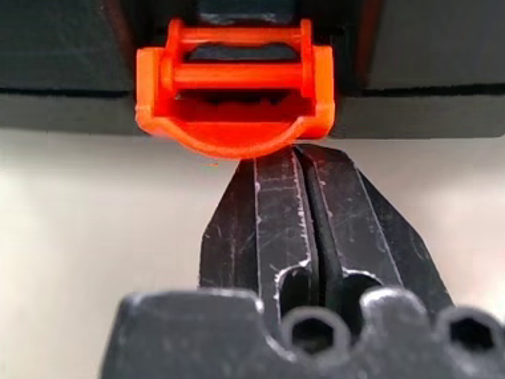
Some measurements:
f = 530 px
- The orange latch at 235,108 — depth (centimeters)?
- 7.9 centimeters
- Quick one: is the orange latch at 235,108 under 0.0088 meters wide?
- no
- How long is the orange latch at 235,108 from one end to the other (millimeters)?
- 27 millimeters
